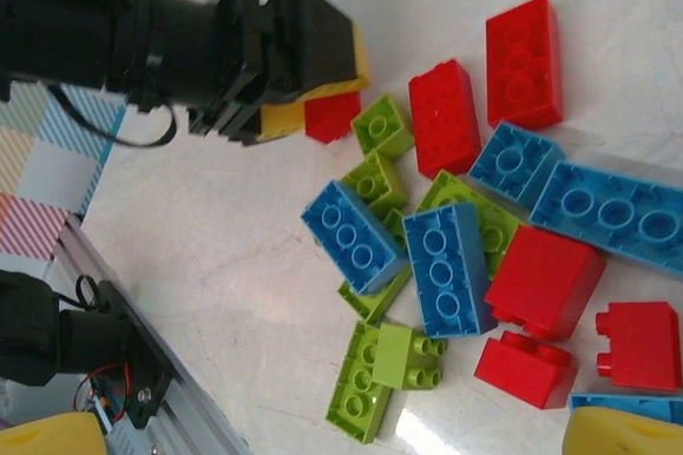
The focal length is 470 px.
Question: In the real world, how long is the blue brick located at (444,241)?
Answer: 6.4 centimeters

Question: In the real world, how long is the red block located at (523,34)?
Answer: 6.5 centimeters

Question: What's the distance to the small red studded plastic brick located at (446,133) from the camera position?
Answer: 25.7 centimeters

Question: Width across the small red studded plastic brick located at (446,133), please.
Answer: 3.5 centimeters

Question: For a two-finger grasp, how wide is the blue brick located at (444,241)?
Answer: 3.5 centimeters

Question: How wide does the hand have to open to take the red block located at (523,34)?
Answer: 3.5 centimeters

